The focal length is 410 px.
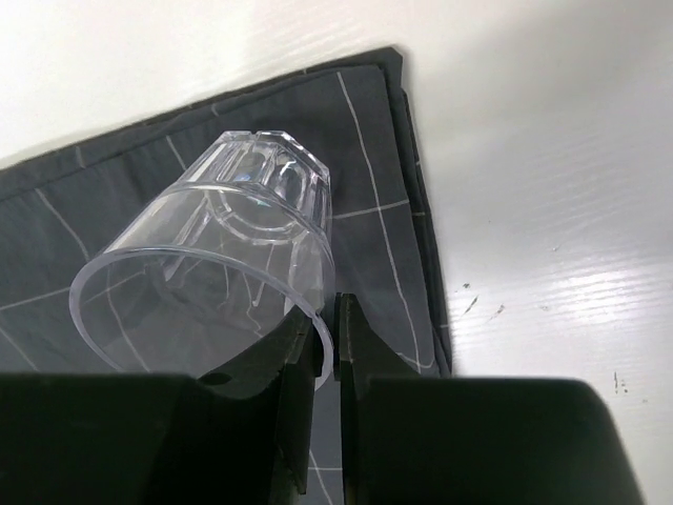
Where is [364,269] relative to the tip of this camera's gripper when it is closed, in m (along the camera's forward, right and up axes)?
(0.064, 0.015, 0.009)

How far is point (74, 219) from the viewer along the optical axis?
24.3cm

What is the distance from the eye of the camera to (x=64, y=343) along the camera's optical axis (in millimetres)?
286

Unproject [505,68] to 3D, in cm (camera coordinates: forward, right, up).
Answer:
(17.1, 6.7, 7.5)

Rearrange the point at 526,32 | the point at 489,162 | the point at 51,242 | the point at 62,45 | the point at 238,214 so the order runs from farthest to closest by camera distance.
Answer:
the point at 51,242, the point at 62,45, the point at 489,162, the point at 526,32, the point at 238,214

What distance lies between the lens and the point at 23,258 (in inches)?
10.32

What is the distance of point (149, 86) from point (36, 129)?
0.080 m

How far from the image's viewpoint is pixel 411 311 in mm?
213

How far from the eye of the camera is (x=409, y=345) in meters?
0.220

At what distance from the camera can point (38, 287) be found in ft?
0.879

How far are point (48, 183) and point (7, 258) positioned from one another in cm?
7.0

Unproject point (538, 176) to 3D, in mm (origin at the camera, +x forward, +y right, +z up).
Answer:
(184, 86, 33)

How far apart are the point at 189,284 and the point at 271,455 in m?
0.101

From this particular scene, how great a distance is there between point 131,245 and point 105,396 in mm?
92

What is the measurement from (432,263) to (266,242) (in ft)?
0.348

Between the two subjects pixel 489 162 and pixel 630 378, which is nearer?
pixel 489 162

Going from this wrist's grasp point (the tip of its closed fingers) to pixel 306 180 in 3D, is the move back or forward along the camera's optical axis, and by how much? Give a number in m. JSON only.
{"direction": "forward", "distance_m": 0.026}

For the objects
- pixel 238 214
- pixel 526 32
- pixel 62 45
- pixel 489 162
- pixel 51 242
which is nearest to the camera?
pixel 238 214

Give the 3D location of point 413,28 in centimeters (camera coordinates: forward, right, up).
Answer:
(17.3, 2.9, 9.3)

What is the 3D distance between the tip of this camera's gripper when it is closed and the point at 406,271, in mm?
68

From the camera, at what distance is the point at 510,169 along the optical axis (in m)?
0.185

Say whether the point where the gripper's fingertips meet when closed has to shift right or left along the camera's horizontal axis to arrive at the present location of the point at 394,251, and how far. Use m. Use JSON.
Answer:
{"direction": "right", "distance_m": 0.030}

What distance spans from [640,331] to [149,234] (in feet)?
0.726

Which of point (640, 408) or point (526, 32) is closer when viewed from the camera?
point (526, 32)

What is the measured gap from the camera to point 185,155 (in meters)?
0.213

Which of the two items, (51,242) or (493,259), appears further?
(51,242)

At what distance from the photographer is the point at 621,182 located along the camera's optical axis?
0.177m
